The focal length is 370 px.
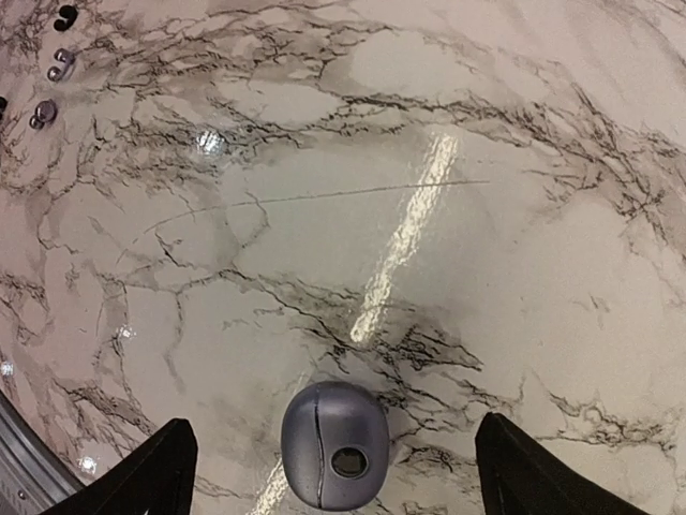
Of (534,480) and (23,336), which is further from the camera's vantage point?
(23,336)

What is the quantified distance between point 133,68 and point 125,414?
231 millimetres

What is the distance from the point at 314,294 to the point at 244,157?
81mm

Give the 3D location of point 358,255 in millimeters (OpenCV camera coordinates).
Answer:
(11, 0, 171)

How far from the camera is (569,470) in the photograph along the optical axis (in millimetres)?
60

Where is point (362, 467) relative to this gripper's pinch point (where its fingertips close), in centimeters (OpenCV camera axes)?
(1.1, 3.6, 4.3)

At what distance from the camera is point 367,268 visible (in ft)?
0.557

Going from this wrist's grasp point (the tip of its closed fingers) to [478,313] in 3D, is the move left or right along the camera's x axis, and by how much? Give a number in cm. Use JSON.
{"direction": "right", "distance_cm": 6.4}

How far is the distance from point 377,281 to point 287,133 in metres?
0.088

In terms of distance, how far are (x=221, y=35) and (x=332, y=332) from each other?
190 mm

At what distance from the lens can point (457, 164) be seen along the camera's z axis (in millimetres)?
166

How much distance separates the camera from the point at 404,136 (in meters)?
0.171

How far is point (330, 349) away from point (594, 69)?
21.0cm

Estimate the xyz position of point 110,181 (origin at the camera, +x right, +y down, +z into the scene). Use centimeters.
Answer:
(-14.3, -4.7, 20.5)

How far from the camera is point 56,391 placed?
204 millimetres

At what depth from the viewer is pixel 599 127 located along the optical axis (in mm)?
152

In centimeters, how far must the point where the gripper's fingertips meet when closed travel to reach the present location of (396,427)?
7.9

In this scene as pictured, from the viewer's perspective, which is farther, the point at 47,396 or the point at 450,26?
the point at 47,396

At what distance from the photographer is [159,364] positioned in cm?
18.7

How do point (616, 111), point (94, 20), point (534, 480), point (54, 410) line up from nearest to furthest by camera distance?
point (534, 480), point (616, 111), point (54, 410), point (94, 20)

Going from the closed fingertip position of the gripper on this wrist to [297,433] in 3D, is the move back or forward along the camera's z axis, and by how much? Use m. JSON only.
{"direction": "forward", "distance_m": 0.049}

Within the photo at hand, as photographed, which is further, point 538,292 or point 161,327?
point 161,327

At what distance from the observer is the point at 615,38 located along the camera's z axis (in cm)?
15.1

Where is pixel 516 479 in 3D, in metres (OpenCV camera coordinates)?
(0.045, 0.055, 0.072)

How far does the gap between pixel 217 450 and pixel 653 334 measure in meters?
0.241

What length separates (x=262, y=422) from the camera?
0.173m

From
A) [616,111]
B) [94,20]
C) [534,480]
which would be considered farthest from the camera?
[94,20]
